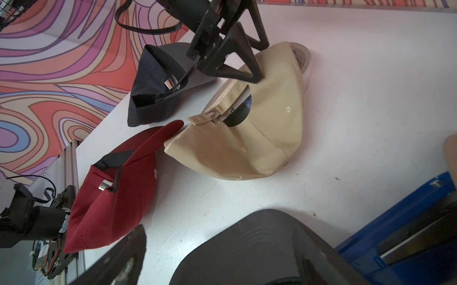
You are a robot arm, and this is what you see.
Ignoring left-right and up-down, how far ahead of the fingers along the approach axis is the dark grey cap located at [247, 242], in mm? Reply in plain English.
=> To be level with the dark grey cap located at [247, 242], the gripper must still advance 67 mm.
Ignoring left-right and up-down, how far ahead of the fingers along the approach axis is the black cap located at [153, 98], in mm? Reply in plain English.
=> To be level with the black cap located at [153, 98], the gripper must still advance 304 mm.
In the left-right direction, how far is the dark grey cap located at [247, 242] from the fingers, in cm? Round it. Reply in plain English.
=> The lateral move that lines the hand up with the dark grey cap located at [247, 242] is 3 cm to the right.
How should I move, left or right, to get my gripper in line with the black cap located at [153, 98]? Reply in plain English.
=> To center on the black cap located at [153, 98], the arm must translate left.
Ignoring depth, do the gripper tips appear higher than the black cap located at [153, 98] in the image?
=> No.
